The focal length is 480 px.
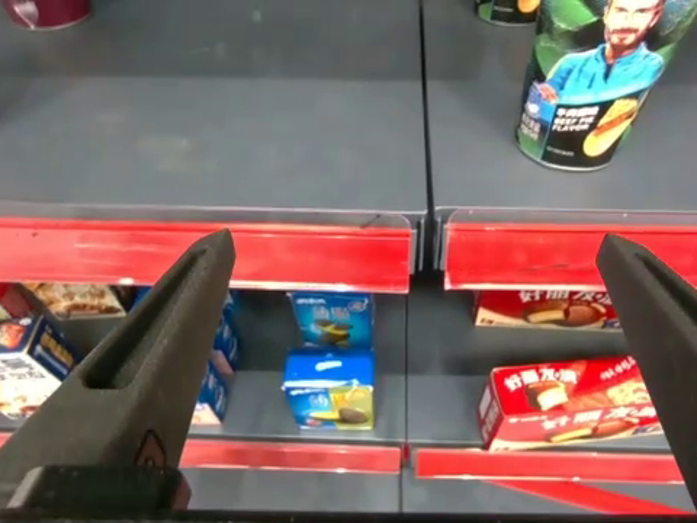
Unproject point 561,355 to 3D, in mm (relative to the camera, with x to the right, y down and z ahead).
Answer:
(309, 136, 665)

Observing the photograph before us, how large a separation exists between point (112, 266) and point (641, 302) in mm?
288

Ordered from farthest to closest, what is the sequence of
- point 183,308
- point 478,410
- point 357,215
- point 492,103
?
1. point 478,410
2. point 492,103
3. point 357,215
4. point 183,308

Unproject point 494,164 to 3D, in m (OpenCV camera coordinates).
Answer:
(0.092, -0.061, 0.292)

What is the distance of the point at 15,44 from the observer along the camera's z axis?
0.431 meters

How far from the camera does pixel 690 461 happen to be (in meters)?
0.082

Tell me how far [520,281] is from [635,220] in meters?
0.073

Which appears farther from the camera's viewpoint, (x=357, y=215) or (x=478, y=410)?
(x=478, y=410)

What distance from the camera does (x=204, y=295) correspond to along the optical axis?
106 mm

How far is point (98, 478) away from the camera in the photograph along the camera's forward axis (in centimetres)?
6.4

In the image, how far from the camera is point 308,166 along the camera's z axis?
30.5cm

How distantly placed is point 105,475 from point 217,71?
0.374 meters

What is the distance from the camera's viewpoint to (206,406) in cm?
60.7

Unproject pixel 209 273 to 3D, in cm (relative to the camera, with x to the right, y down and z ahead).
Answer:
(-3.1, 0.3, 10.8)

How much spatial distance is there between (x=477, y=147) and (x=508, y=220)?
62 millimetres

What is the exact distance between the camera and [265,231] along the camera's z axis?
279mm

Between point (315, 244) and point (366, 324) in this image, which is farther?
point (366, 324)

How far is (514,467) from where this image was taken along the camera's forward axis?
607 mm

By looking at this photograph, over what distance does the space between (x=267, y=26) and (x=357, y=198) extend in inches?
9.31

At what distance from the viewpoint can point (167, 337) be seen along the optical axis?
0.089 metres

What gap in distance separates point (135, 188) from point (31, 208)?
0.060 m

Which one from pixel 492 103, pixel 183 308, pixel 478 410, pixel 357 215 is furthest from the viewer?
pixel 478 410

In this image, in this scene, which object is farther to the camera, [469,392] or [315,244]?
[469,392]
